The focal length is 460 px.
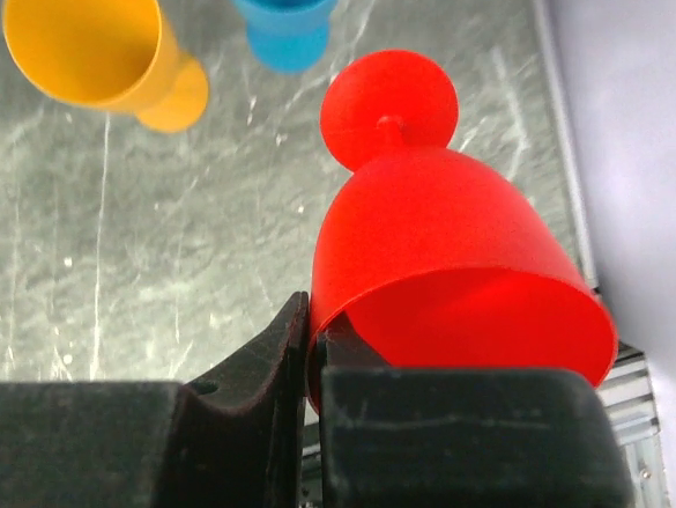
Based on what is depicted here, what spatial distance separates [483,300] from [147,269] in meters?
0.349

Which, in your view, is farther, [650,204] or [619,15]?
[650,204]

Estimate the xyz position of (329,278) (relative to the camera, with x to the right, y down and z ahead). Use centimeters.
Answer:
(-0.2, 0.6, 12.1)

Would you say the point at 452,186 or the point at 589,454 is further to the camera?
the point at 452,186

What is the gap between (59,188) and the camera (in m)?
0.409

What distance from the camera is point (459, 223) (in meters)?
0.114

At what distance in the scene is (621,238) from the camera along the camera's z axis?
454 millimetres

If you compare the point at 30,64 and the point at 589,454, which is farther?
the point at 30,64

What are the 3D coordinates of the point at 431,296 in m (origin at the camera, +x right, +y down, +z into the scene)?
(0.036, 0.017, 0.178)

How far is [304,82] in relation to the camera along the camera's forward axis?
0.416 metres

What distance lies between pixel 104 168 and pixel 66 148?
0.122 ft

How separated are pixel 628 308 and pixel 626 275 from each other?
0.131 ft

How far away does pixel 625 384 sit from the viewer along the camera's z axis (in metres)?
0.487

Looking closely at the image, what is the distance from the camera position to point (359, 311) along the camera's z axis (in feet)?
0.568

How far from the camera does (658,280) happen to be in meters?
0.423

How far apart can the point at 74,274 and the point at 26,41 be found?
0.232 metres

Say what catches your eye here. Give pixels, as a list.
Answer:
- red wine glass (453,264)

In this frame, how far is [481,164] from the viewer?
0.143 metres
